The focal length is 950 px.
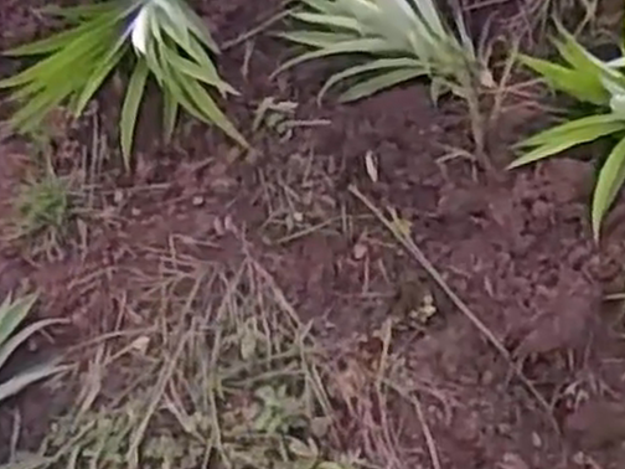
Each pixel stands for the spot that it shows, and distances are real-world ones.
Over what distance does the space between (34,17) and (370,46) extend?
0.616 meters

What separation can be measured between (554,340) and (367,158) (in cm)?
39.9

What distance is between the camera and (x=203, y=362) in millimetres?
1431

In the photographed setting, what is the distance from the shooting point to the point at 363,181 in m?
1.503

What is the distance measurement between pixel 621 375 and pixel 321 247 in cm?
47.6

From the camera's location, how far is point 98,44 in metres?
1.571

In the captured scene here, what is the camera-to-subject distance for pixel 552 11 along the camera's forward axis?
1559mm

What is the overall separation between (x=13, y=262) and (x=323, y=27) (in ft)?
2.098

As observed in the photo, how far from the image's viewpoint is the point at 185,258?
1545 millimetres

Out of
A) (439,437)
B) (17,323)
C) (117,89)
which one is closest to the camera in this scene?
(439,437)

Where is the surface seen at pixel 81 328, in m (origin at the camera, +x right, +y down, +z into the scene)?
(-0.364, 0.147, 1.486)

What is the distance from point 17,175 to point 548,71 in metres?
0.893

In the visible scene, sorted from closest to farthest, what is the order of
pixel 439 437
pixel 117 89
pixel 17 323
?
pixel 439 437 < pixel 17 323 < pixel 117 89

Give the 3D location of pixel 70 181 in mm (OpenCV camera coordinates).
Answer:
(-406, -88, 1581)

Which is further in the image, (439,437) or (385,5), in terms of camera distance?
(385,5)

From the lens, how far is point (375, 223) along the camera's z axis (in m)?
1.486

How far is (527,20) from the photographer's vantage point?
1583 mm

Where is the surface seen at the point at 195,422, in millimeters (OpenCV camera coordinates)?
(-166, 265, 1342)

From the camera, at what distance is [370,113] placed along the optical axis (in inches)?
60.39

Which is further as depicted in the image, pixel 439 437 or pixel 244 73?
pixel 244 73

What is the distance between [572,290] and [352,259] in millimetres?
327

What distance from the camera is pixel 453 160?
1.480 m

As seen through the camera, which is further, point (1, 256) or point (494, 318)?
point (1, 256)
